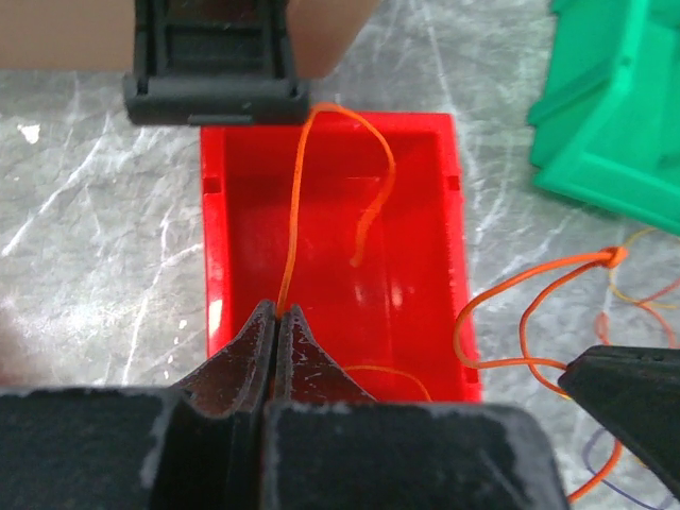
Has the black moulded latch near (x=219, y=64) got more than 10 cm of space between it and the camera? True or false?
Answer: True
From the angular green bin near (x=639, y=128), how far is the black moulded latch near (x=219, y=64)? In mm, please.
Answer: I get 336 mm.
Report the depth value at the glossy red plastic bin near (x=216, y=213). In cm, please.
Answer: 19 cm, roughly.
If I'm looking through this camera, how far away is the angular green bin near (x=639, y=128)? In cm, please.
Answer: That's 35 cm.
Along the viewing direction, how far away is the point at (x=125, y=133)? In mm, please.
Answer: Approximately 255 mm.
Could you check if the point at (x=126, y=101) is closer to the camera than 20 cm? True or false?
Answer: True
